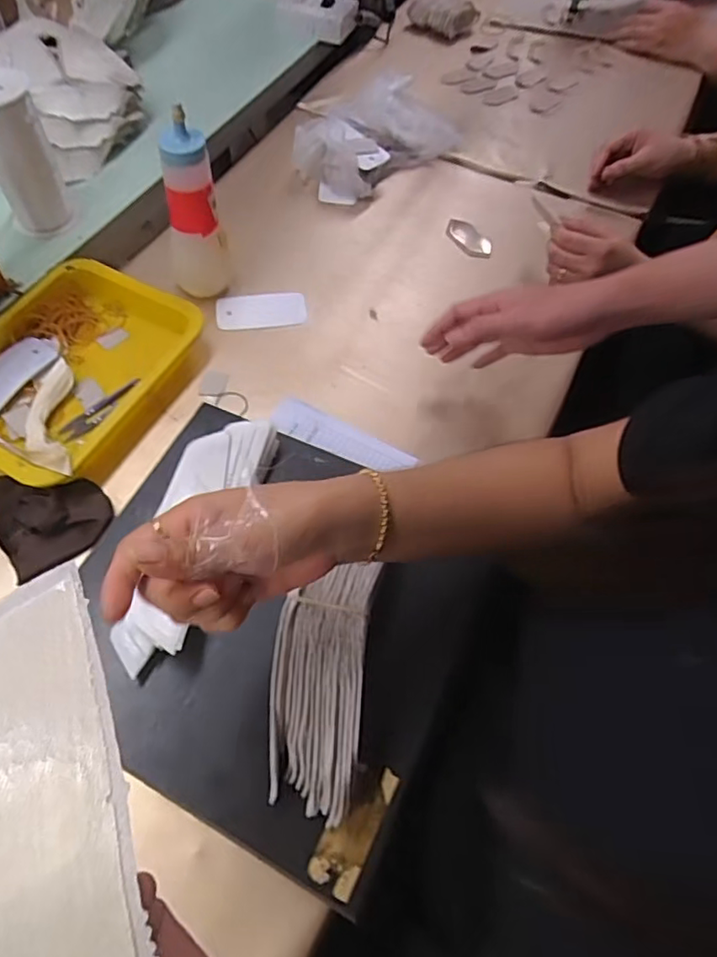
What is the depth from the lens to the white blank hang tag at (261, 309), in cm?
68.4
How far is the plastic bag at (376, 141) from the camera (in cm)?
81.6
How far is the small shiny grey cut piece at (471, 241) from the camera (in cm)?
74.3
